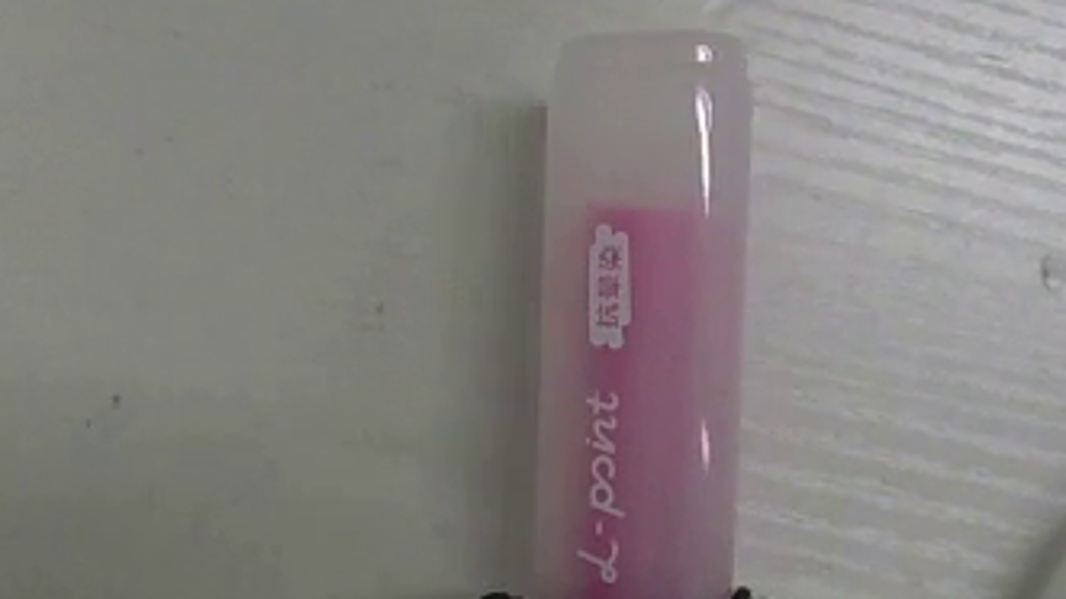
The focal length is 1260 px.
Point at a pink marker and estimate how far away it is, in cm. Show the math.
Pixel: (648, 120)
Edge pixels: (535, 546), (731, 554)
Size in pixels = sqrt((731 - 535)**2 + (554 - 546)**2) = 196 px
Actual size ~ 2.2 cm
Depth = focal length * actual size / size in pixels = 1260 * 2.2 / 196 = 14.1 cm
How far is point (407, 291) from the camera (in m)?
0.162
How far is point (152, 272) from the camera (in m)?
0.158
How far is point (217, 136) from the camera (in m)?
0.158
